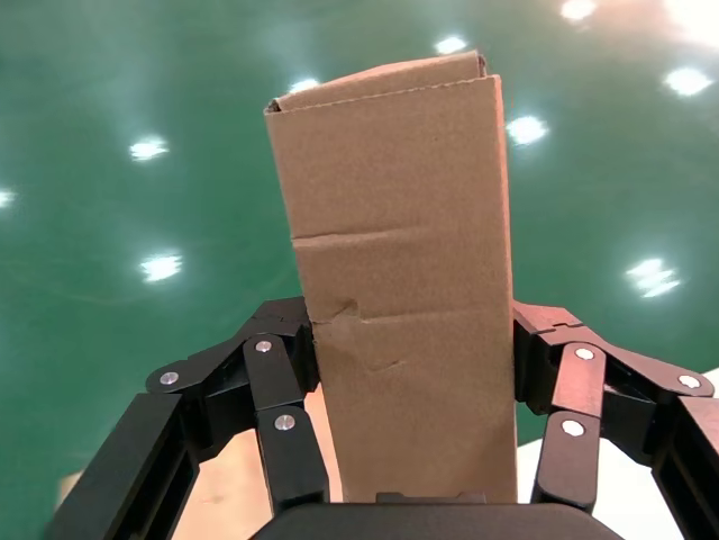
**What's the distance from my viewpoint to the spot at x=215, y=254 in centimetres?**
68.0 centimetres.

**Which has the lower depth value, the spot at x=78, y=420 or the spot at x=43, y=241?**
The spot at x=78, y=420.

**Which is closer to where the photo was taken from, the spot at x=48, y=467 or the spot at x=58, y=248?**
The spot at x=48, y=467.

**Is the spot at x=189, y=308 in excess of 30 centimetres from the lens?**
Yes.

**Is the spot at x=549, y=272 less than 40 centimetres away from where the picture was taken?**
No.

